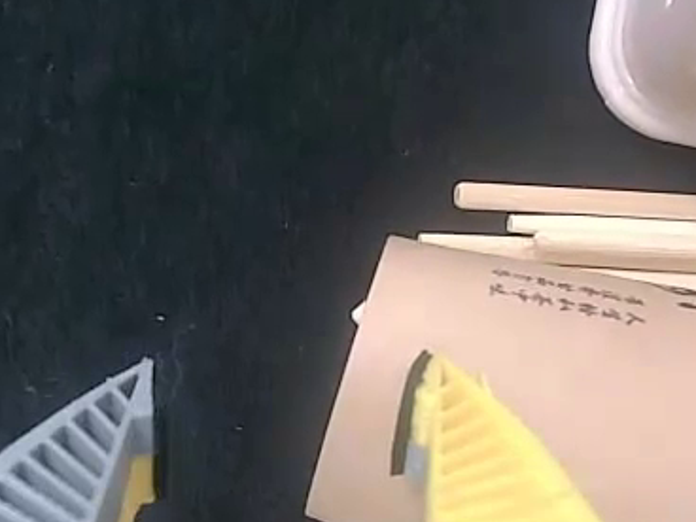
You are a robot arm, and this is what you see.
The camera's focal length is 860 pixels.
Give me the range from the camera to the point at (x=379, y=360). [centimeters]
14.3 centimeters.

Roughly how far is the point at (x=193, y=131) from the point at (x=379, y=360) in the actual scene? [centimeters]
Roughly 7.0 centimeters.

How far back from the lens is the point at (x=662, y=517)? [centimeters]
12.4 centimeters from the camera.

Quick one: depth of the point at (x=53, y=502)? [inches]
Around 3.9 inches.

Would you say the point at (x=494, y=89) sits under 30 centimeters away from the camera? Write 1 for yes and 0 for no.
1

